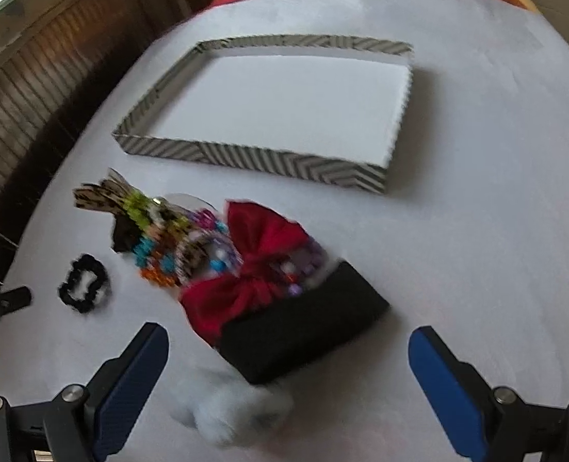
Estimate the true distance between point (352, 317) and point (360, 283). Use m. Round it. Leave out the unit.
0.03

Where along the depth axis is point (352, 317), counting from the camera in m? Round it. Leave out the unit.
0.19

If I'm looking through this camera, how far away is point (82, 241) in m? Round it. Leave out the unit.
0.31

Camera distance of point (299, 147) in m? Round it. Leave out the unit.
0.31

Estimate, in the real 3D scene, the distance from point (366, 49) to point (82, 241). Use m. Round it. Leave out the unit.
0.42

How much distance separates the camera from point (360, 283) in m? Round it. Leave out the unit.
0.20

